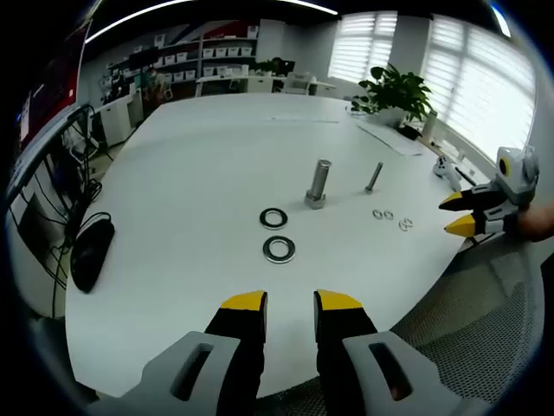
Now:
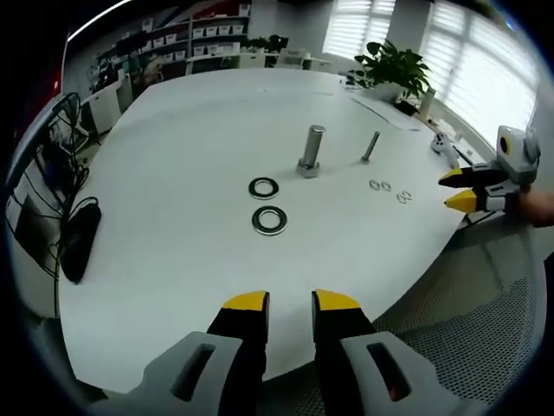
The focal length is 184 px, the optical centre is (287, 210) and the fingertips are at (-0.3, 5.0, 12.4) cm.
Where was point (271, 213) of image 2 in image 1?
[281, 242]
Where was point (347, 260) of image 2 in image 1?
[350, 286]
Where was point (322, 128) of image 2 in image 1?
[328, 163]
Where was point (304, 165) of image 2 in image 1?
[311, 197]
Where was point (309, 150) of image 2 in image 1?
[316, 183]
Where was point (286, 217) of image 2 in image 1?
[294, 247]
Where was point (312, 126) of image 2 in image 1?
[319, 161]
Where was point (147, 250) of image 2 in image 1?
[160, 270]
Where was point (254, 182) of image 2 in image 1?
[265, 212]
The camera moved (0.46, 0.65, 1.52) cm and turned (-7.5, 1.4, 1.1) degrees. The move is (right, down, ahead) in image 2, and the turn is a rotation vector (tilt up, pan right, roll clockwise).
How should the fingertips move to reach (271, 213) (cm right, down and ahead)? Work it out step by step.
In image 1: (281, 242)
Lens distortion: small
Without the rotation = (281, 242) rotated by (7.5, -1.4, -1.1) degrees = (277, 218)
Shift in x = 277 - 271 = 6 px, too small to triangulate
Estimated depth ~ 19.8 cm
Right of the camera = (x - centre x) * depth / focal length = (271 - 287) * 19.8 / 184 = -1.7 cm
Down from the camera = (y - centre y) * depth / focal length = (213 - 210) * 19.8 / 184 = 0.3 cm
Offset = (right, down, depth) - fingertips = (-1.7, 0.3, 19.8) - (-0.3, 5.0, 12.4) = (-1.4, -4.7, 7.4) cm
Would closing now pinch that exact spot? no
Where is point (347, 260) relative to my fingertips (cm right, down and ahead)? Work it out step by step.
In image 1: (350, 286)
Lens distortion: small
Without the rotation = (350, 286) rotated by (7.5, -1.4, -1.1) degrees = (344, 258)
Shift in x = 344 - 347 = -3 px, too small to triangulate
Estimated depth ~ 17.4 cm
Right of the camera ~ 6.1 cm
Down from the camera ~ 5.0 cm
Offset = (right, down, depth) - fingertips = (6.1, 5.0, 17.4) - (-0.3, 5.0, 12.4) = (6.4, 0.0, 5.0) cm
Would closing now pinch that exact spot? no
